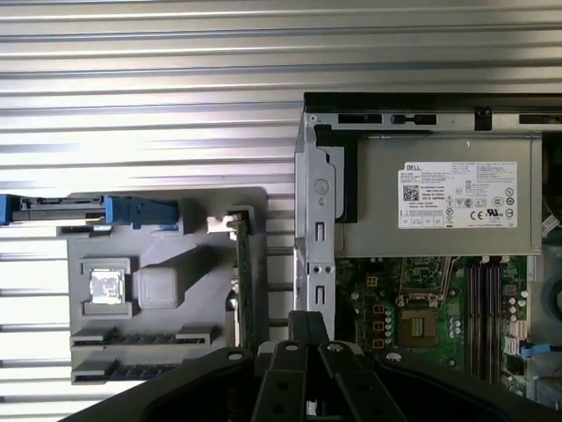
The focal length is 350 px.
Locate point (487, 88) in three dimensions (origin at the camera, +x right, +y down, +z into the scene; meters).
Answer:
(0.225, -0.138, 0.374)

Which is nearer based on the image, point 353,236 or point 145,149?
point 353,236

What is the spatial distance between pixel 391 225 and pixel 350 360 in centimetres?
13.2

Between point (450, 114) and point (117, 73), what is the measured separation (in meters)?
0.34

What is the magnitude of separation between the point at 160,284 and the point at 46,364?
26.1 cm

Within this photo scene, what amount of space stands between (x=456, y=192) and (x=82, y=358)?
398 millimetres

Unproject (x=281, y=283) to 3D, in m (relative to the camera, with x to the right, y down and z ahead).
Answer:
(0.000, 0.074, 0.379)

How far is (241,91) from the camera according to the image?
1.235 ft

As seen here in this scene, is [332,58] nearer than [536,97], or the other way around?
[536,97]

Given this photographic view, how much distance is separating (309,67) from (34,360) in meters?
0.44

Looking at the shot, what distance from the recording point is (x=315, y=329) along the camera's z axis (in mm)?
140

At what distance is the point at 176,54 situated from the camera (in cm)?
37.6

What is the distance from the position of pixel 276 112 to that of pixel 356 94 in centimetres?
18.0

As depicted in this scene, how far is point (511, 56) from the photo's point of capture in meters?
0.37

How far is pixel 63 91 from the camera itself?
1.241 feet

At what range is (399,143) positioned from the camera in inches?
8.72

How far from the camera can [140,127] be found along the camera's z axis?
14.88 inches

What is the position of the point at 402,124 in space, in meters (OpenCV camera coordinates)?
(0.074, -0.055, 0.211)

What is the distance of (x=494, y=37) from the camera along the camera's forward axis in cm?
37.3

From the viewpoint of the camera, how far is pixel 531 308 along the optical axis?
37.8 centimetres
